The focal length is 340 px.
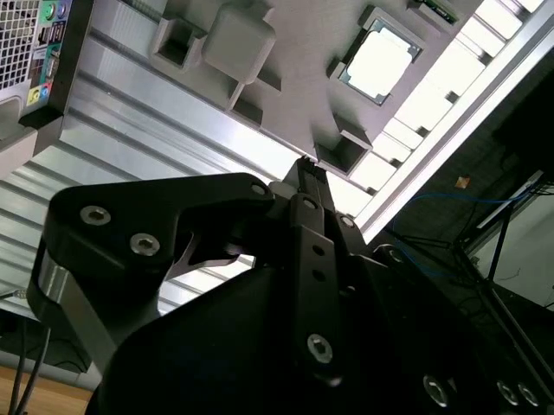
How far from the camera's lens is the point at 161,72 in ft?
1.00

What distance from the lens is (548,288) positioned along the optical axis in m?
1.42

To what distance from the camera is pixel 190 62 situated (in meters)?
0.26

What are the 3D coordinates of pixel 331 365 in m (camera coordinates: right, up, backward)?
(0.011, -0.030, -0.065)

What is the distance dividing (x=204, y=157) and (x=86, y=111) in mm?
117

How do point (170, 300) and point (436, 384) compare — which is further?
point (170, 300)

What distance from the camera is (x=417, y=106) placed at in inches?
12.68

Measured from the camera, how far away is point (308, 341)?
67mm

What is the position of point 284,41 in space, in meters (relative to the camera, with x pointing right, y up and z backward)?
(0.007, 0.137, -0.287)

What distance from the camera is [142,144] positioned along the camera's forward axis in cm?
34.1

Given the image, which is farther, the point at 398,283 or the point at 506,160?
the point at 506,160

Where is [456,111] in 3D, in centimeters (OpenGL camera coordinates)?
(17.2, 8.9, -32.3)

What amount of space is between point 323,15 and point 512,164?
50.02 inches

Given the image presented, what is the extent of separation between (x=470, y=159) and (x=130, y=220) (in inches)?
54.64

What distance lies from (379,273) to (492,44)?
298mm

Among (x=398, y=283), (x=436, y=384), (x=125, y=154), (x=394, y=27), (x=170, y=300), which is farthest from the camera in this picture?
(x=170, y=300)

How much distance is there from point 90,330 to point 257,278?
3.9cm

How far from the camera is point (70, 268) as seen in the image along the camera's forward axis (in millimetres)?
76

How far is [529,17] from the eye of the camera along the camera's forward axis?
0.28m

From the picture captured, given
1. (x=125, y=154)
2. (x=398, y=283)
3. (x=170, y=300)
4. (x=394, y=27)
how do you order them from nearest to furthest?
(x=398, y=283)
(x=394, y=27)
(x=125, y=154)
(x=170, y=300)

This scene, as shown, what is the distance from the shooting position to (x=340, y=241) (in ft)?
0.39

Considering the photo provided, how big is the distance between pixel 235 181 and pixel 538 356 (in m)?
1.18
